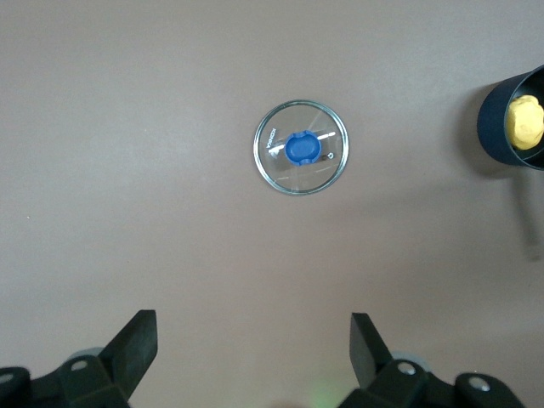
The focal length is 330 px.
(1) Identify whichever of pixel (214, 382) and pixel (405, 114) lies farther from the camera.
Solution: Pixel (214, 382) is deeper.
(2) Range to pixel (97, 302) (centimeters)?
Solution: Close to 65.8cm.
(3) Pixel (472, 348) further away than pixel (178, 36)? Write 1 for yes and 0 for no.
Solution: 1
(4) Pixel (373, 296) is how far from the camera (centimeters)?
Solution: Close to 65.7cm.
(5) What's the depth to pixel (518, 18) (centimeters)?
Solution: The depth is 57.1cm.
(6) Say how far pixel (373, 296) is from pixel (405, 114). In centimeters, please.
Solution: 35.5cm
